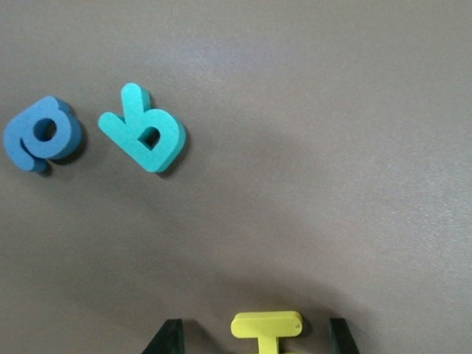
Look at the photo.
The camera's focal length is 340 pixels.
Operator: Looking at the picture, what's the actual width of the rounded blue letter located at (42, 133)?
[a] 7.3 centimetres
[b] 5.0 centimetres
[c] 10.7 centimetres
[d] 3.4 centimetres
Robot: [d] 3.4 centimetres
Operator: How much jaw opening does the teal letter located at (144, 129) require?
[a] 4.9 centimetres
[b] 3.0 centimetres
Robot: [b] 3.0 centimetres
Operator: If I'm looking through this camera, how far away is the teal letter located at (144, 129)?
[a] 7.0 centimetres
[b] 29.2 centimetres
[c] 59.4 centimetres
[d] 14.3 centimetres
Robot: [d] 14.3 centimetres
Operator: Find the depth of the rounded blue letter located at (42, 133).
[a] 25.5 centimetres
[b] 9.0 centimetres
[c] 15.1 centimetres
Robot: [c] 15.1 centimetres
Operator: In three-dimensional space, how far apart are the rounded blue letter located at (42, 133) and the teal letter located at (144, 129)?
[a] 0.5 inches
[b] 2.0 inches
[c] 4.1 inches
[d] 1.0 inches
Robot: [b] 2.0 inches
